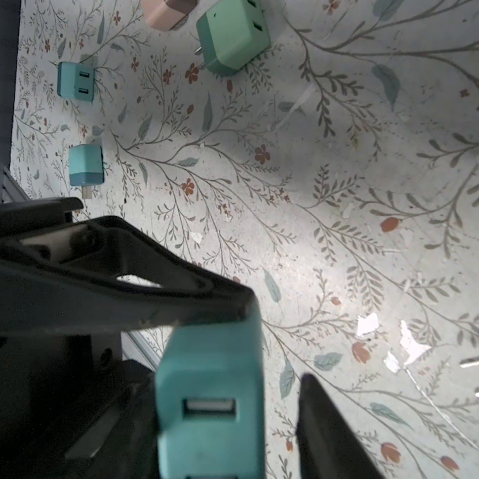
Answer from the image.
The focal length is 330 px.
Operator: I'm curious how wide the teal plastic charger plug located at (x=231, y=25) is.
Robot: 5.2 cm
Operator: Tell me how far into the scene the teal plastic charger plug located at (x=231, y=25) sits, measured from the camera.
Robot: 23.4 cm
